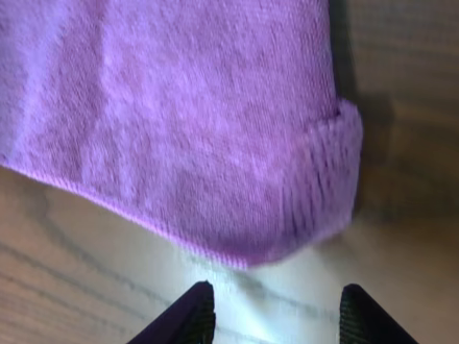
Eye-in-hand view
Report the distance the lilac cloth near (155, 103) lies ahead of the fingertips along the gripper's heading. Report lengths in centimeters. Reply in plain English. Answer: In the gripper's forward direction, the gap from the tips to the lilac cloth near (155, 103) measures 6.8 centimeters.
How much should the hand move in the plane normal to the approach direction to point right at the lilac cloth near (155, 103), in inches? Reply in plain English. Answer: The sideways and vertical offset from the gripper's axis to the lilac cloth near (155, 103) is 2.0 inches left and 1.7 inches up.
